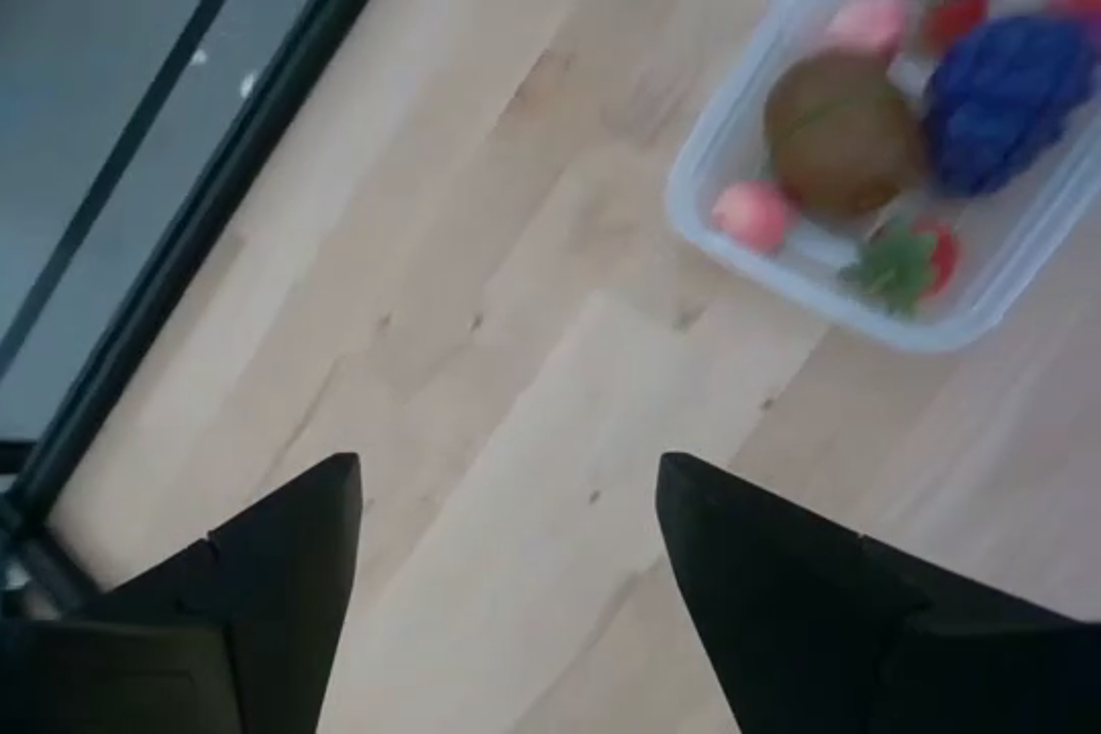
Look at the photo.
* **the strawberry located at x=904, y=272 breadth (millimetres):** 32
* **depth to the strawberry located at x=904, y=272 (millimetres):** 245
